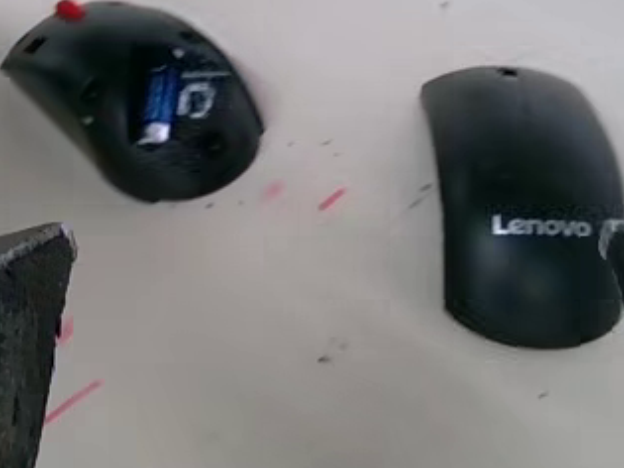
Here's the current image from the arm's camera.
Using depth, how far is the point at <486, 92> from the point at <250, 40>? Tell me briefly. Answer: About 105 mm, straight-line.
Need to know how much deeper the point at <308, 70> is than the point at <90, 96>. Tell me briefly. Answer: Around 54 mm, I think.
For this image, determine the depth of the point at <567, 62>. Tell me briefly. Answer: Approximately 301 mm.
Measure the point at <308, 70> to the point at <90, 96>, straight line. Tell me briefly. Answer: Approximately 91 mm.
